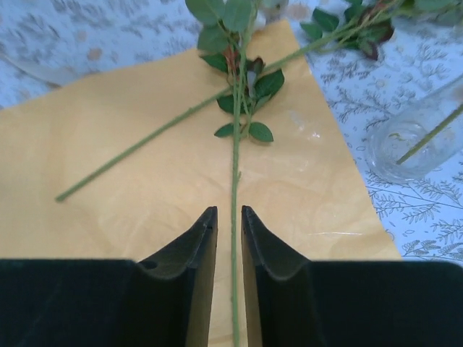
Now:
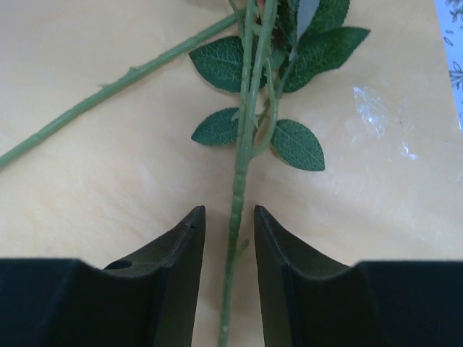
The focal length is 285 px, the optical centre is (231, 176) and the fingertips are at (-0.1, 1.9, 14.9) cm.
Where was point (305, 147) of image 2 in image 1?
[263, 131]
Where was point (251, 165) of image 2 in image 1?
[240, 145]
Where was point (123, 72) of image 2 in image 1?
[185, 110]
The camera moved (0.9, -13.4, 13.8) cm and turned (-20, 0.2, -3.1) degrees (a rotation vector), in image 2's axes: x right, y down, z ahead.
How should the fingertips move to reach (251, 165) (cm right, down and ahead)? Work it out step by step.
Match in image 1: (240, 145)
Lens distortion: small
With the camera's turn undone = (240, 145) rotated by (20, -0.2, 3.1) degrees = (245, 36)
Parallax in y = 36 - 165 = -129 px
Pixels from centre = 36 - 176 = -140 px
Depth = (focal length * move down - pixels from centre * move ahead) / parallax = (285 * (-13.4) - (-140) * 13.8) / (-129) = (-3819 - (-1932)) / (-129) = -1887 / (-129) = 14.6 cm
Right of the camera = (x - centre x) * depth / focal length = (251 - 231) * 14.6 / 285 = 1.0 cm
Down from the camera = (y - centre y) * depth / focal length = (165 - 176) * 14.6 / 285 = -0.6 cm
Offset = (right, down, depth) - fingertips = (1.0, -0.6, 14.6) - (-0.1, 1.9, 14.9) = (1.1, -2.5, -0.3) cm
Would the fingertips close on that exact spot? no
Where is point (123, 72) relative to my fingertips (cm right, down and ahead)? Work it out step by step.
Match in image 1: (185, 110)
Lens distortion: small
With the camera's turn undone = (185, 110) rotated by (20, -0.2, 3.1) degrees = (184, -12)
Parallax in y = -12 - 72 = -84 px
Pixels from centre = -12 - 176 = -188 px
Depth = (focal length * move down - pixels from centre * move ahead) / parallax = (285 * (-13.4) - (-188) * 13.8) / (-84) = (-3819 - (-2594.4)) / (-84) = -1224.6 / (-84) = 14.6 cm
Right of the camera = (x - centre x) * depth / focal length = (123 - 231) * 14.6 / 285 = -5.5 cm
Down from the camera = (y - centre y) * depth / focal length = (72 - 176) * 14.6 / 285 = -5.3 cm
Offset = (right, down, depth) - fingertips = (-5.5, -5.3, 14.6) - (-0.1, 1.9, 14.9) = (-5.4, -7.2, -0.3) cm
Would the fingertips close on that exact spot? no
